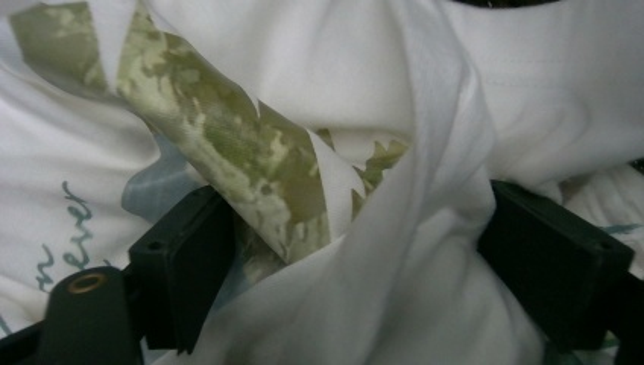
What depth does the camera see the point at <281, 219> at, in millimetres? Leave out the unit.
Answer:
85
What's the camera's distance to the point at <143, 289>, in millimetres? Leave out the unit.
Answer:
68
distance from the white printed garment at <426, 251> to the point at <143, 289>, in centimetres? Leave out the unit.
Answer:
6.5
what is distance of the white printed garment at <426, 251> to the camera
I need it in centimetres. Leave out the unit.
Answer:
8.3
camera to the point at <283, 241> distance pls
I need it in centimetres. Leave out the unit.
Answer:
8.5
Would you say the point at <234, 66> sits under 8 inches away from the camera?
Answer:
yes
